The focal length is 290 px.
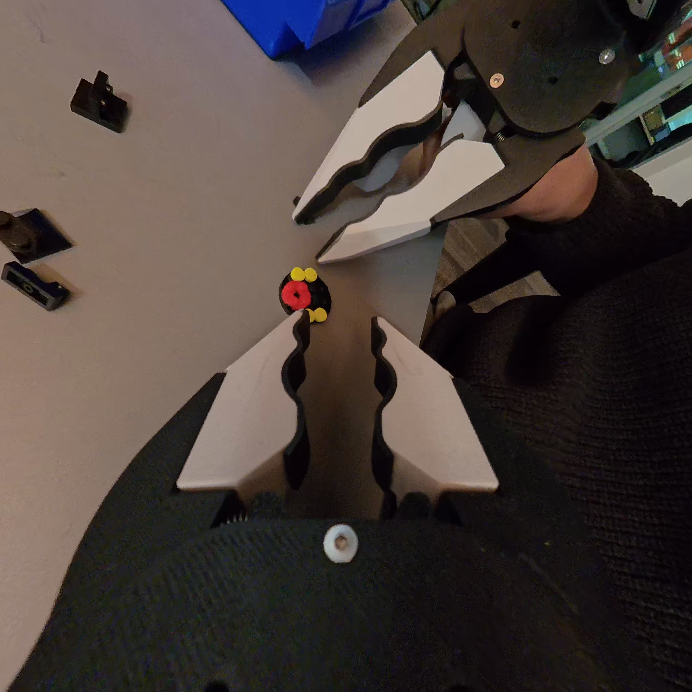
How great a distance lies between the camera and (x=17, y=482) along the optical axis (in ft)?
0.30

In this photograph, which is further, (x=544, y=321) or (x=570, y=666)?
(x=544, y=321)

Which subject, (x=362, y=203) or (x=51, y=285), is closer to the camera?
(x=51, y=285)

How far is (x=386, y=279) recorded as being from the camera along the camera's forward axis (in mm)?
213

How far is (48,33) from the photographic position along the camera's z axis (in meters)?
0.12

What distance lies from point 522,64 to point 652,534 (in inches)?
8.50

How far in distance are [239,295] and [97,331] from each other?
0.06 meters

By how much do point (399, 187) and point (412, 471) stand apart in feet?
0.80

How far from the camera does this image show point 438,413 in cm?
8.1

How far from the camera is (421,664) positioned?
3.8cm

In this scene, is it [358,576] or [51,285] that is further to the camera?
[51,285]

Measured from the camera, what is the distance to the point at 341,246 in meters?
0.16

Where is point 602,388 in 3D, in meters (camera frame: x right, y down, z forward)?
(0.145, 0.024, 0.164)

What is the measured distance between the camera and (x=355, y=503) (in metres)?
0.16

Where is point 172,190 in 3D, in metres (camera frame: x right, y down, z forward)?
(-0.083, -0.074, 0.138)

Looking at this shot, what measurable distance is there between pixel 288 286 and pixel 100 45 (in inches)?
5.34

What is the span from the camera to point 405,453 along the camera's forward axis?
0.07 metres

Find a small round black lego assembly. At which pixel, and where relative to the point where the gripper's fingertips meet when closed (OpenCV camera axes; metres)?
(318, 296), offset (-0.016, -0.014, 0.015)
